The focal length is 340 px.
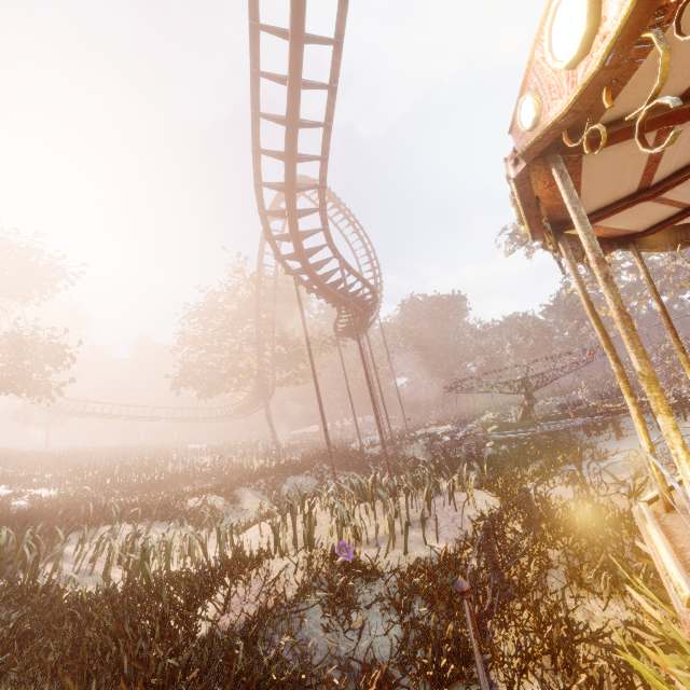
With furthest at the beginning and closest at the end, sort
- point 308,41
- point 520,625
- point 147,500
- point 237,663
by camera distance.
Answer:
point 147,500 > point 308,41 > point 520,625 > point 237,663

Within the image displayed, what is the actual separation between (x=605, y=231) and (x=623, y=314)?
329 centimetres

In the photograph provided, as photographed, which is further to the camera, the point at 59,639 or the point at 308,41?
the point at 308,41

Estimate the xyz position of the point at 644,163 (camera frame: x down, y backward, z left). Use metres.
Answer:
(-1.74, -3.30, -2.86)

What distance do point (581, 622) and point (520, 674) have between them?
3.97 feet

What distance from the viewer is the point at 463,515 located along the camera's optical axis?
31.8 feet

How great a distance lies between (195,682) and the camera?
4.05 m

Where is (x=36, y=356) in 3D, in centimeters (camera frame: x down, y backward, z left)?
(67, -2056, 1841)

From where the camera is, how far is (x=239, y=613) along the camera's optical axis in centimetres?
491

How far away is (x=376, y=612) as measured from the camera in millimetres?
5449

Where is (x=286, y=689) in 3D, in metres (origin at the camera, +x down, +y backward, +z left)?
(4.05, -4.05, 0.69)

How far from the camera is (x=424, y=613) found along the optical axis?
5707 mm

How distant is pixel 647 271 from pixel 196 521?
50.6 feet

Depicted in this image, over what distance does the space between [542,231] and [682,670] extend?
410 centimetres

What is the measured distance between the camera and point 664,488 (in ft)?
12.2

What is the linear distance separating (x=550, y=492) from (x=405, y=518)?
13.8 feet

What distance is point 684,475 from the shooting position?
7.51 ft

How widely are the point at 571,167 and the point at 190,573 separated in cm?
828

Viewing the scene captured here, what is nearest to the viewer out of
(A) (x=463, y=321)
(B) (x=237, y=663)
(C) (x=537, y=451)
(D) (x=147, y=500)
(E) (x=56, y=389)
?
(B) (x=237, y=663)

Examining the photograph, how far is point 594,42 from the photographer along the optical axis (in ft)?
6.22

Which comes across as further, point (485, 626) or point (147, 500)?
point (147, 500)

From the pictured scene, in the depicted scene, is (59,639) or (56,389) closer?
(59,639)

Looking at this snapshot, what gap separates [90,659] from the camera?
192 inches
